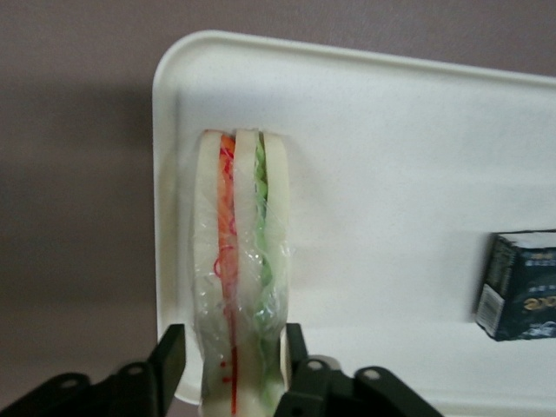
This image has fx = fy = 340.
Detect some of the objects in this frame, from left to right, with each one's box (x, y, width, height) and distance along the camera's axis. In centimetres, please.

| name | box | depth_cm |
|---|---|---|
| white rectangular tray | [153, 31, 403, 386] | 21.7 |
| small black box | [476, 230, 80, 111] | 23.0 |

